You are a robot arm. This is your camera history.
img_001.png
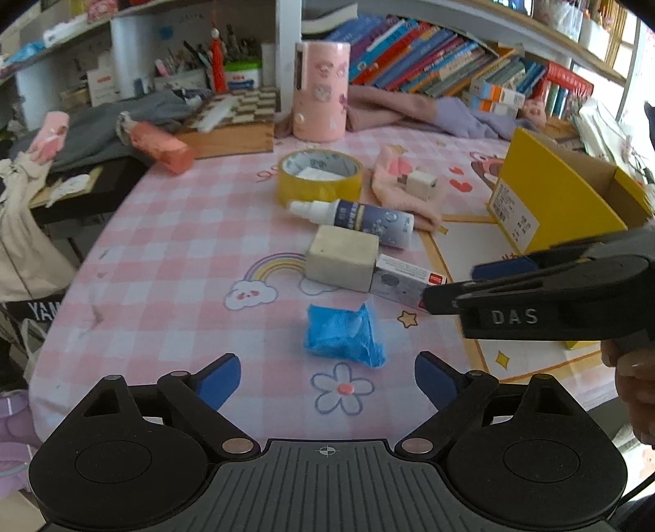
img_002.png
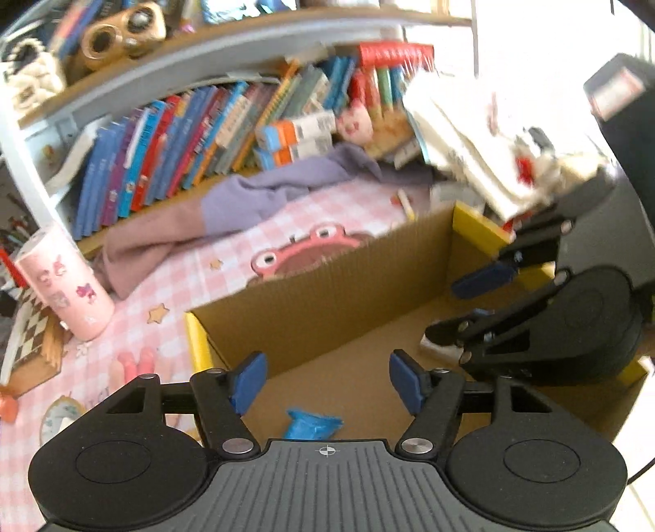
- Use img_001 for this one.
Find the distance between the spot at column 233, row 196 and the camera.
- 12.8 inches
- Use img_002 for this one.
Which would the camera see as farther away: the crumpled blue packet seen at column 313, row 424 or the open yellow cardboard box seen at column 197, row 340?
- the crumpled blue packet
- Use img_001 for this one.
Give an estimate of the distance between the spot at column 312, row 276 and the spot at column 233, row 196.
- 6.2 inches
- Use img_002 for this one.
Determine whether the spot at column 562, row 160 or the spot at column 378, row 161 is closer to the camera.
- the spot at column 562, row 160
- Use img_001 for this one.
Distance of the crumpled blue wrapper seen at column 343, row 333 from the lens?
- 7.4 inches
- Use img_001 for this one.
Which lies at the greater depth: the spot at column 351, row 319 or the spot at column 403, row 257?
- the spot at column 403, row 257
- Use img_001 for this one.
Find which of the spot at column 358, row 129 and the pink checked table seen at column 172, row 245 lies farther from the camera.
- the spot at column 358, row 129
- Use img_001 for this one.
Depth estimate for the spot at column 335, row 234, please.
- 9.6 inches
